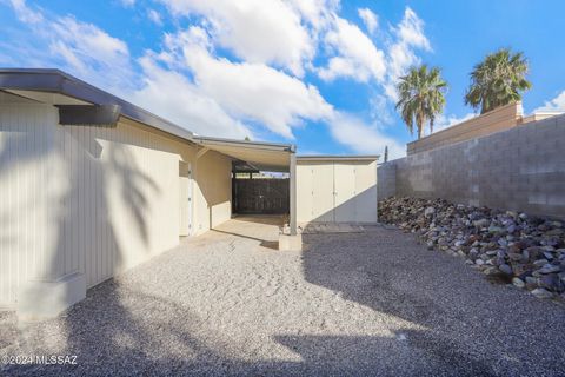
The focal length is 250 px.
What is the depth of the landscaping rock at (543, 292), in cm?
300.0
